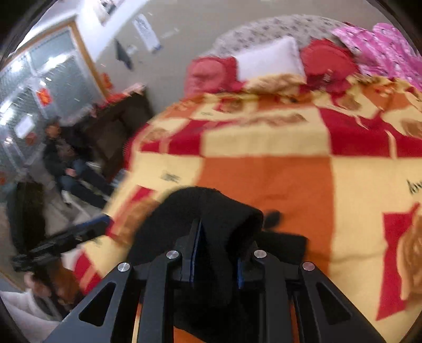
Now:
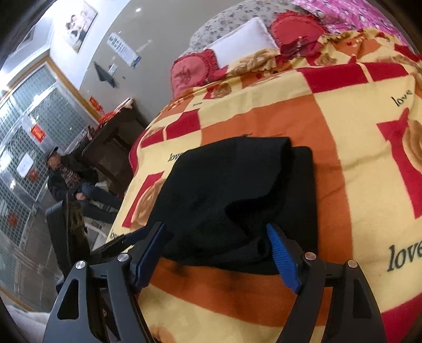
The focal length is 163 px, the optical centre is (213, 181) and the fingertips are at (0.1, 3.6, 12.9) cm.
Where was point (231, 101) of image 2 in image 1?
[241, 136]
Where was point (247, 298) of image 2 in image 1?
out of view
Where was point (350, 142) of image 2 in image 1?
[350, 230]
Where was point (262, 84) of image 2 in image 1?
[280, 126]
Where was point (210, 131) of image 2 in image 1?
[212, 164]
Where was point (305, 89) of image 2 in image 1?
[323, 148]
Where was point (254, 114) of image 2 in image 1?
[263, 161]
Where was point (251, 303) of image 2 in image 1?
out of view
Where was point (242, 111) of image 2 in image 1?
[251, 152]
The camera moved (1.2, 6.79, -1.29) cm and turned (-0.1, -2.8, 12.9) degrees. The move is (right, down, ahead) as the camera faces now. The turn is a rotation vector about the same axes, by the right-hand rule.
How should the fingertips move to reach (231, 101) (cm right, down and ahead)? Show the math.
In image 1: (241, 136)
Lens distortion: too large to triangulate
Estimated depth ~ 29.8 cm
Right of the camera ~ 3.5 cm
Down from the camera ~ -16.1 cm
From the fingertips = (right, down, depth) - fingertips = (3.5, -16.1, 29.8) - (0.1, 3.6, 12.9) = (3.4, -19.7, 16.9) cm
Is that point where the fingertips would close? no
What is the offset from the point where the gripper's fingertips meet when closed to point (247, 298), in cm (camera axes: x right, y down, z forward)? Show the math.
In image 1: out of view, so can't triangulate
Estimated depth ~ 12.0 cm
Right of the camera ~ 3.1 cm
Down from the camera ~ 10.8 cm
From the fingertips = (right, down, depth) - fingertips = (3.1, 10.8, 12.0) - (0.1, 3.6, 12.9) = (3.0, 7.2, -0.9) cm
Is that point where the fingertips would close? no
